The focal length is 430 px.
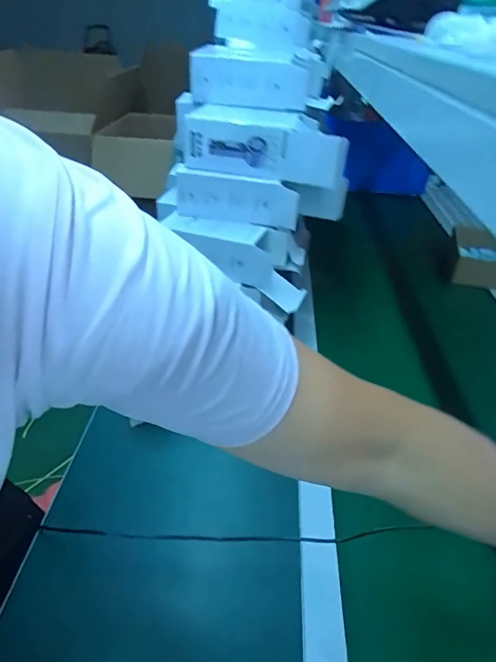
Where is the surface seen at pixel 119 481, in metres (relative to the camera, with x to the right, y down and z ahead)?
(-0.170, 0.199, 0.578)

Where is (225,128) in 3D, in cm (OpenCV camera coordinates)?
(-3.2, -28.2, 60.3)

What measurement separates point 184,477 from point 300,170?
1.499 feet

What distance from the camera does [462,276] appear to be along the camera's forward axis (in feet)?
3.306

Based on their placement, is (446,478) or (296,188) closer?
(446,478)

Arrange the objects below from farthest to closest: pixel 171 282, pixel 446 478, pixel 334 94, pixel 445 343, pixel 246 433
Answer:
pixel 445 343, pixel 334 94, pixel 446 478, pixel 246 433, pixel 171 282

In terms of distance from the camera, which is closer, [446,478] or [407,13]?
[446,478]

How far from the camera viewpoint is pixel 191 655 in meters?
0.522

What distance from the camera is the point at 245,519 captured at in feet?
1.819

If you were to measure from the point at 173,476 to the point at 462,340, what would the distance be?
632mm

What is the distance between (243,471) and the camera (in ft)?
1.879

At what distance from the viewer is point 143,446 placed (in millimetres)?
596

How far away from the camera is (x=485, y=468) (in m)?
0.305

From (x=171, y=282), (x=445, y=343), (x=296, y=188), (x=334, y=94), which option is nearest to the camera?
(x=171, y=282)

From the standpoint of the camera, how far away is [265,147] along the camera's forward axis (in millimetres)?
611

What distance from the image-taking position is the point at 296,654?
51.3cm

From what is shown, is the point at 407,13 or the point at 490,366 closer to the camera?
the point at 407,13

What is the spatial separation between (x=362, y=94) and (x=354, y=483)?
412mm

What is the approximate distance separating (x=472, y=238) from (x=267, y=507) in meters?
0.876

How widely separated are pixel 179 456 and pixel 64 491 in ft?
0.492

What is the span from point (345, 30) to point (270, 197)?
0.884 ft

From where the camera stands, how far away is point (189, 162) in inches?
25.74

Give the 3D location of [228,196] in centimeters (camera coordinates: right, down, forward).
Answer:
(-2.9, -20.4, 65.8)
